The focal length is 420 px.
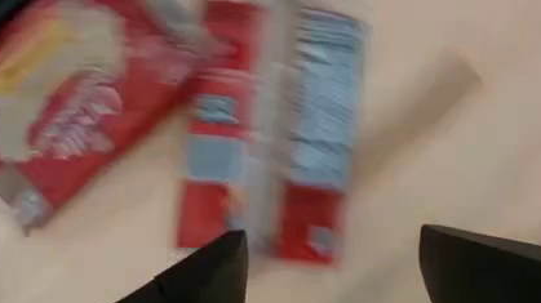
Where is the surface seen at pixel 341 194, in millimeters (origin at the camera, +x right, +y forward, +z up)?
(49, 286, -30)

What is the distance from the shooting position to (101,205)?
0.30m

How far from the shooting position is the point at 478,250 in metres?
0.07

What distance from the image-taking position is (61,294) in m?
0.30

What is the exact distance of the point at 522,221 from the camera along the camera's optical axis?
0.930 feet

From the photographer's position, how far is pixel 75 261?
0.30 meters

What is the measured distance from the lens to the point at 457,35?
29.4 cm

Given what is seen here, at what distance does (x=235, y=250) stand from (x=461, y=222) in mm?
241

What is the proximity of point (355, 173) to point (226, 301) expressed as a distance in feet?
0.72

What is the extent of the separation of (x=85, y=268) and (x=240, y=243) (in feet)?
0.80

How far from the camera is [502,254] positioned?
0.07m

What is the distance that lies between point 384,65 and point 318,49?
48 mm

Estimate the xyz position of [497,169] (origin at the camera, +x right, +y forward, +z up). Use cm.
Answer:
(16.2, 28.7, -1.3)

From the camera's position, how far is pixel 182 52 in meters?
0.29

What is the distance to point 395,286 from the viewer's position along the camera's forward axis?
11.33 inches

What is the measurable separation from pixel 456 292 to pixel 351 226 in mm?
215

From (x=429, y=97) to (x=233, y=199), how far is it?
0.511 feet

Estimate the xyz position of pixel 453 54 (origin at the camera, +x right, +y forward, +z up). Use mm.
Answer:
(131, 294, 69)
